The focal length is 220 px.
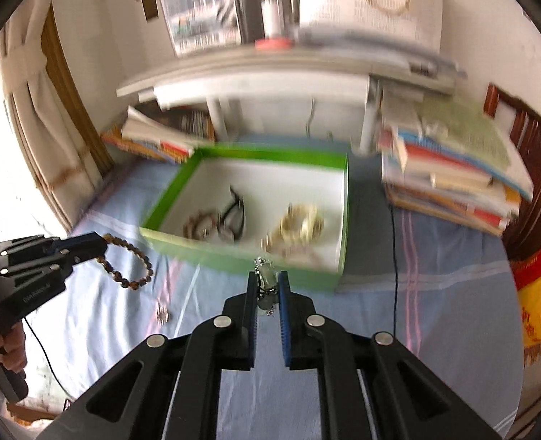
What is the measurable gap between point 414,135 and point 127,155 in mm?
682

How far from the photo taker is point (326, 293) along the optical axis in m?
0.278

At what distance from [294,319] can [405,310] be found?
254mm

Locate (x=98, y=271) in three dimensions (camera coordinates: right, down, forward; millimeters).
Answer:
(-332, 99, 326)

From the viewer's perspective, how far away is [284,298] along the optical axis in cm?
9.7

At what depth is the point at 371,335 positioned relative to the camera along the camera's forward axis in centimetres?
23.4

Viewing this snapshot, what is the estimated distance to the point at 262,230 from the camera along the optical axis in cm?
34.9

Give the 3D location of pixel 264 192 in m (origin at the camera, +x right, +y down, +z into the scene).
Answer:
(-0.012, -0.049, 0.400)

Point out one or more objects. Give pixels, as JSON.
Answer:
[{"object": "brown bead bracelet", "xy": [129, 262]}]

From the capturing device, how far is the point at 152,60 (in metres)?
0.412

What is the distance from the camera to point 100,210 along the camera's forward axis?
0.428 metres

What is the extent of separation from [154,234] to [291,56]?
0.279 meters

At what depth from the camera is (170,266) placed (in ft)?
1.072

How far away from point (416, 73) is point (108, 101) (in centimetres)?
68.1

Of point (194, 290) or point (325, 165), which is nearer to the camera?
point (194, 290)

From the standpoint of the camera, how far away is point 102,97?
401mm

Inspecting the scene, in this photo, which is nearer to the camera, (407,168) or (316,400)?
(316,400)
